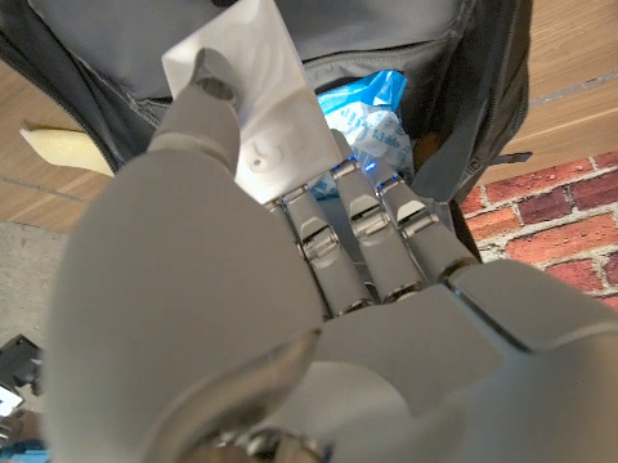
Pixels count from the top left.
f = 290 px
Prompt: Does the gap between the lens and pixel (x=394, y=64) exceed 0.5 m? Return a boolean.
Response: false

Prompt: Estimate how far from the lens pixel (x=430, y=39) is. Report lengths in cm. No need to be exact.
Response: 22 cm

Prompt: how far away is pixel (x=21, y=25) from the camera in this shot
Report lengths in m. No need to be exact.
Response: 0.18 m

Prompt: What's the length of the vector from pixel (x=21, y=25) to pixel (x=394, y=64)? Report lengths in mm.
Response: 254 mm

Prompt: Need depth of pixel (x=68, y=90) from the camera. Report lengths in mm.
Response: 205 mm

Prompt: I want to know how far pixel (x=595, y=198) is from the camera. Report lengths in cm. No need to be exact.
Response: 55 cm

